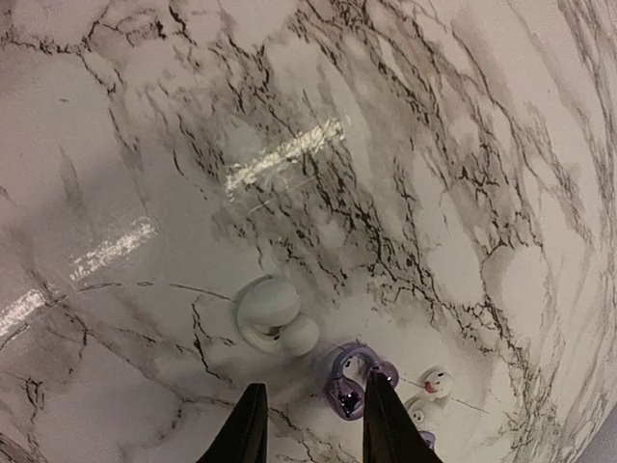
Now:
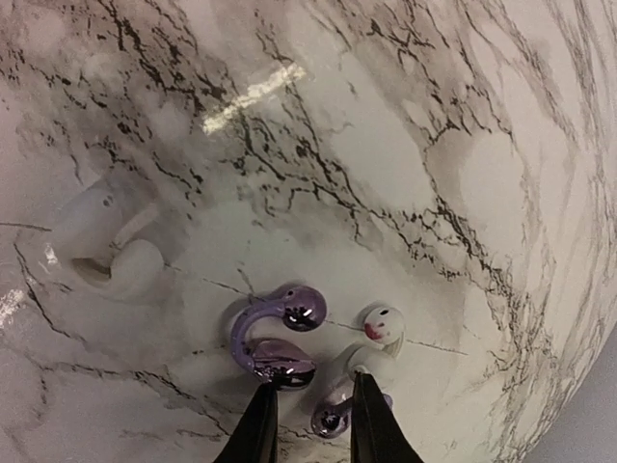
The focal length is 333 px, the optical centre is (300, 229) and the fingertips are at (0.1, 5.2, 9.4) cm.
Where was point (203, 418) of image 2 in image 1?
[300, 446]
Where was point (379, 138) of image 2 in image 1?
[456, 254]
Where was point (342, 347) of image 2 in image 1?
[407, 397]
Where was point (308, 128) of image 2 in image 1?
[415, 247]
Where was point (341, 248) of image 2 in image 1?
[421, 328]
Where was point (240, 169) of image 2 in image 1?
[371, 272]
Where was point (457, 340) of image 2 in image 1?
[483, 401]
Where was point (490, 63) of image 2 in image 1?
[534, 192]
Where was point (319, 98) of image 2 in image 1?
[424, 226]
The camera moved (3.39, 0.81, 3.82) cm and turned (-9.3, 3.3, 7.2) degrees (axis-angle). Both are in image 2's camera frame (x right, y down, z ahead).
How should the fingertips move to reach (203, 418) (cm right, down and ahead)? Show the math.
In image 1: (300, 446)
Lens distortion: too large to triangulate
Depth by eye ≈ 9.2 cm
Right of the camera ≈ -3.1 cm
Down from the camera ≈ 6.1 cm
Offset = (right, down, depth) - fingertips = (-3.1, 6.1, 9.2) - (0.1, 5.2, 9.4) = (-3.2, 0.9, -0.2) cm
Would closing now pinch that exact spot? maybe
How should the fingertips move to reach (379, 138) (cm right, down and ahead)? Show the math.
In image 1: (456, 254)
Lens distortion: too large to triangulate
Depth by eye ≈ 9.3 cm
Right of the camera ≈ 2.3 cm
Down from the camera ≈ -2.7 cm
Offset = (right, down, depth) - fingertips = (2.3, -2.7, 9.3) - (0.1, 5.2, 9.4) = (2.2, -7.9, -0.1) cm
Would closing now pinch that exact spot? no
